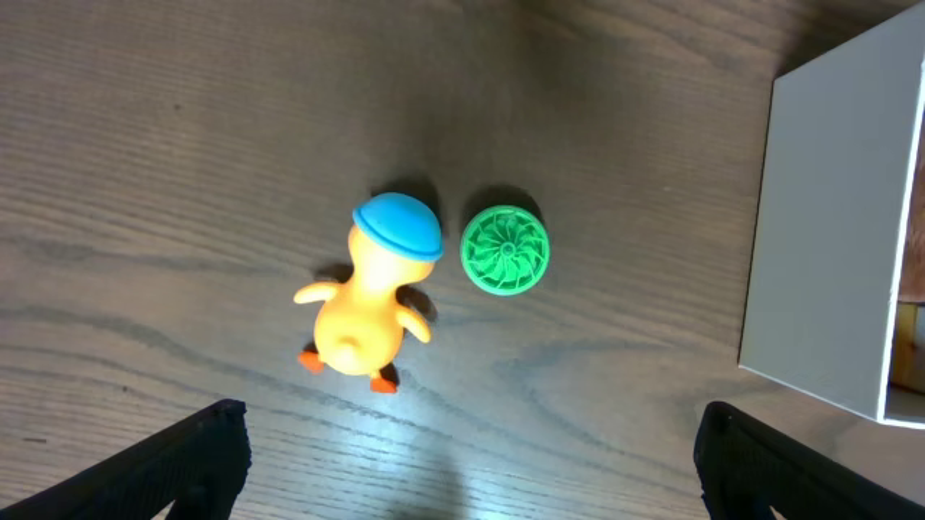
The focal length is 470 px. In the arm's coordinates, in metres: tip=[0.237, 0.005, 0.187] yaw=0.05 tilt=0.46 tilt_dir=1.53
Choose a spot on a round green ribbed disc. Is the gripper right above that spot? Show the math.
Round green ribbed disc: pixel (506, 239)
Where the gripper would land: (449, 316)
Gap right in the picture ≈ 0.032 m
Gap up in the picture ≈ 0.047 m
Picture right, in the arm's axes = (cos(yaw), sin(yaw)) = (cos(0.05), sin(0.05)) = (0.999, 0.050)
Picture up, in the arm's axes = (-sin(yaw), cos(yaw)) = (-0.050, 0.999)
Move = gap right × picture right + gap up × picture up = 0.032 × (0.999, 0.050) + 0.047 × (-0.050, 0.999) = (0.030, 0.049) m
Target = tip + move = (0.237, 0.005) + (0.030, 0.049) = (0.267, 0.054) m
Length of the move = √(0.030² + 0.049²) = 0.057 m
Lined up (within 0.02 m)? 0.057 ≥ 0.02, so no
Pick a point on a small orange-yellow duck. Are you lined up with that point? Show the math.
Small orange-yellow duck: pixel (364, 319)
Where the gripper would land: (449, 316)
Gap right in the picture ≈ -0.046 m
Gap up in the picture ≈ 0.002 m
Picture right, in the arm's axes = (cos(yaw), sin(yaw)) = (cos(0.05), sin(0.05)) = (0.999, 0.050)
Picture up, in the arm's axes = (-sin(yaw), cos(yaw)) = (-0.050, 0.999)
Move = gap right × picture right + gap up × picture up = -0.046 × (0.999, 0.050) + 0.002 × (-0.050, 0.999) = (-0.046, 0.000) m
Target = tip + move = (0.237, 0.005) + (-0.046, 0.000) = (0.191, 0.005) m
Length of the move = √((-0.046)² + 0.000²) = 0.046 m
Lined up (within 0.02 m)? 0.046 ≥ 0.02, so no
